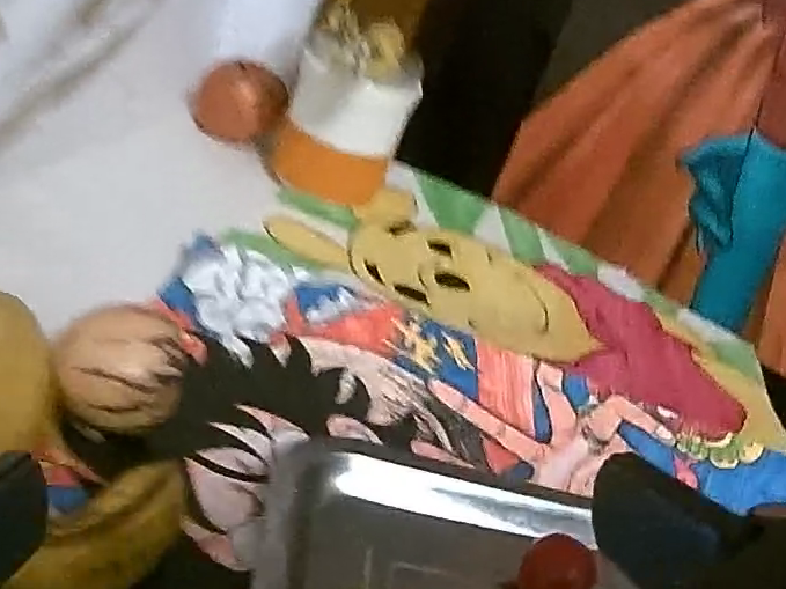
Prompt: which one's actually smaller, the red fruit located at (558, 571) or the brownish-yellow fruit located at (122, 361)?
[a] the red fruit
[b] the brownish-yellow fruit
Response: a

Prompt: To reach the red fruit located at (558, 571), does the brown round fruit located at (237, 105) need to go left or right, judging by the image?
[a] right
[b] left
Response: a

Prompt: Looking at this image, is the red fruit located at (558, 571) placed to the right or the left of the metal tray located at (404, 529)?
[a] right
[b] left
Response: a

Prompt: To place the red fruit located at (558, 571) at the brownish-yellow fruit located at (122, 361), which direction across the image would it travel, left or right?
[a] left
[b] right
Response: a

Prompt: which way does the brownish-yellow fruit located at (122, 361) move in the image to get to the metal tray located at (404, 529), up or down?
[a] down
[b] up
Response: a

Prompt: From the red fruit located at (558, 571), which vertical direction in the image leads to the brownish-yellow fruit located at (122, 361)? Select up or down.
[a] down
[b] up
Response: b

